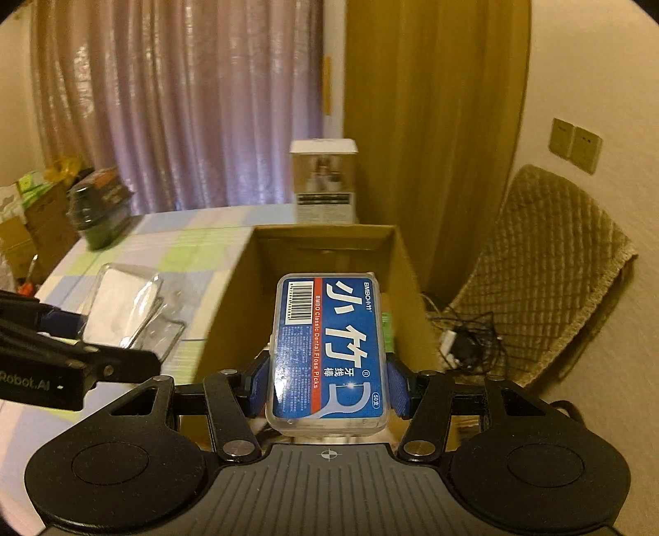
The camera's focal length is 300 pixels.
Prompt: whats closer to the camera the point at (583, 374) or the point at (87, 164)
Response: the point at (583, 374)

Prompt: Straight-line distance, the point at (87, 164) to the point at (276, 83)?
Response: around 121.1cm

Prompt: Okay, how far behind the point at (461, 67) does the point at (265, 106) sit?
Response: around 74.9cm

Prompt: Which of the point at (276, 83) and the point at (528, 255) is the camera farther from?
Response: the point at (276, 83)

Prompt: How far does the camera sit from the point at (435, 185)?
Response: around 77.9cm

